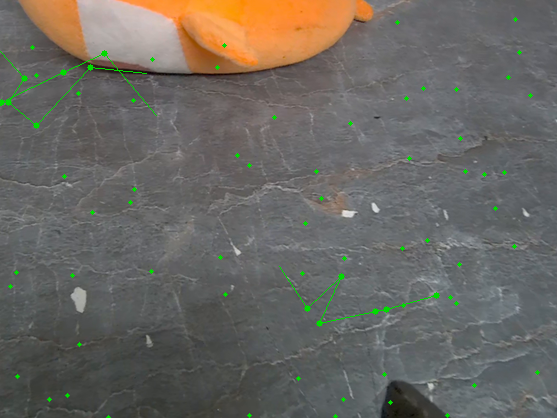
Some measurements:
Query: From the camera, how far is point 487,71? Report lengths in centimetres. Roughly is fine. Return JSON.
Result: {"result_cm": 29}
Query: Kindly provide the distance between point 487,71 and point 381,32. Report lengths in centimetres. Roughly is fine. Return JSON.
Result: {"result_cm": 7}
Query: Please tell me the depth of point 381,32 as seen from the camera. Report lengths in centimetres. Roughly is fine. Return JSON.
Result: {"result_cm": 30}
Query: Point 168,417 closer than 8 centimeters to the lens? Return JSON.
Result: {"result": false}
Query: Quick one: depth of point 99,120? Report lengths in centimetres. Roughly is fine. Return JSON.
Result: {"result_cm": 21}
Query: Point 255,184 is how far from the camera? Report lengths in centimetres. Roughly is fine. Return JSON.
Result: {"result_cm": 21}
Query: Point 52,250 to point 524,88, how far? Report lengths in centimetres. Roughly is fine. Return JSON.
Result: {"result_cm": 29}
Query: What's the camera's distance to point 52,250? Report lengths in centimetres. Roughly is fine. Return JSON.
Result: {"result_cm": 17}
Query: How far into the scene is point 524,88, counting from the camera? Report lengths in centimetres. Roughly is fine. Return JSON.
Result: {"result_cm": 29}
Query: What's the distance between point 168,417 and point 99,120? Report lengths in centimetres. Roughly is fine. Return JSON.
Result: {"result_cm": 15}
